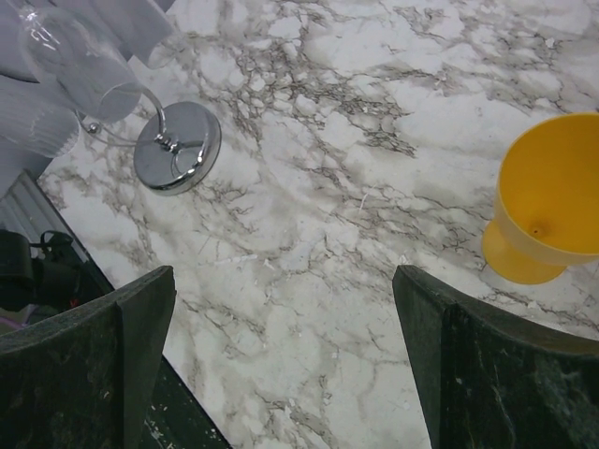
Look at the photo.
**Question:** Pick the farther one: the spot at (556,175) or the spot at (229,57). Use a full sentence.
**Answer:** Comparing the spot at (229,57) and the spot at (556,175), the more distant object is the spot at (229,57).

**Question:** Find the real distance, not the image one, between the spot at (410,16) and the spot at (94,369). A rough figure will do. Use a full sentence.
**Answer:** As the crow flies, the spot at (410,16) to the spot at (94,369) is 518 mm.

**Question:** Let me know the depth of the spot at (516,371). A rough figure will do. Use a full sentence.
**Answer:** The z-distance from the camera to the spot at (516,371) is 67 mm.

**Question:** depth check: the spot at (410,16) vs the spot at (94,369), which is farther
Use a full sentence.
**Answer:** Depth comparison of the spot at (410,16) and the spot at (94,369): the farther is the spot at (410,16).

**Question:** What is the distance between the camera and the spot at (1,152)? A rough figure will do. Use a full sentence.
**Answer:** In this image, the depth of the spot at (1,152) is roughly 646 mm.

